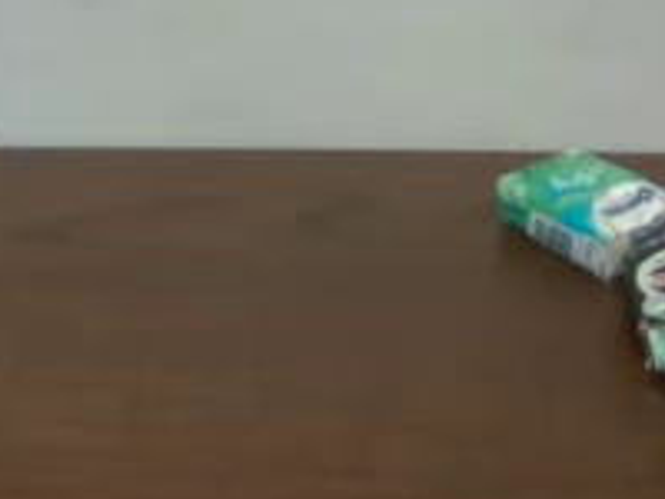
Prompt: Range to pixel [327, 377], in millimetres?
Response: 431 millimetres

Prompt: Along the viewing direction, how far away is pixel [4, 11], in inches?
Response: 22.8 inches

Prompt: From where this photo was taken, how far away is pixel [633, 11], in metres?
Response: 0.605 metres

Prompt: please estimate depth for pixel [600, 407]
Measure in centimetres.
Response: 42.0 centimetres

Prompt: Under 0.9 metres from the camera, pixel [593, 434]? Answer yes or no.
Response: Yes

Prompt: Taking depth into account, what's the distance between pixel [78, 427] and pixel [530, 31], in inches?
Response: 13.6 inches

